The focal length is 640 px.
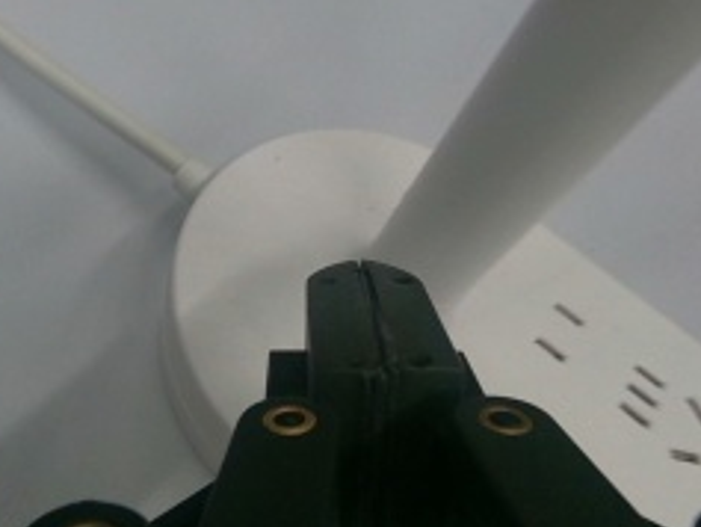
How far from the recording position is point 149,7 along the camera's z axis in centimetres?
21.7

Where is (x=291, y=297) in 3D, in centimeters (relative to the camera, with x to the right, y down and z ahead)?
(-1.3, 0.8, 14.1)

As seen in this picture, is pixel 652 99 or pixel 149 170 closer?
pixel 652 99

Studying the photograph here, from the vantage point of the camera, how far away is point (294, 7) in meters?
0.24

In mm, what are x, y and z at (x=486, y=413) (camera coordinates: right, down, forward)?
(16, 17, 75)

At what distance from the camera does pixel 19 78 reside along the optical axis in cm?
18.4

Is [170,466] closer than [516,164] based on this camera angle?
No

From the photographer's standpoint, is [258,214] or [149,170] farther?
[149,170]

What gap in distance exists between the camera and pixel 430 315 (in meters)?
0.09

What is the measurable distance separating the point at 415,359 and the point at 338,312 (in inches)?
0.66

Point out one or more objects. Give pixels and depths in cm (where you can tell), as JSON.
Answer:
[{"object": "cord", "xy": [31, 57]}, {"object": "lamp stem", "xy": [560, 99], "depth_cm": 8.9}]

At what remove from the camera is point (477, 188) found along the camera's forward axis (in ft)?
0.35

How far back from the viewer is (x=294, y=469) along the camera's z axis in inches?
2.50

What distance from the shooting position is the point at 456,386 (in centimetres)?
7.9

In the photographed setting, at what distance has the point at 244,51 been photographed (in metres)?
0.22

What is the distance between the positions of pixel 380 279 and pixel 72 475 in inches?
3.30

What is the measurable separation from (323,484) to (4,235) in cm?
13.2

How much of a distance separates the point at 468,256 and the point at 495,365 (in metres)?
0.06
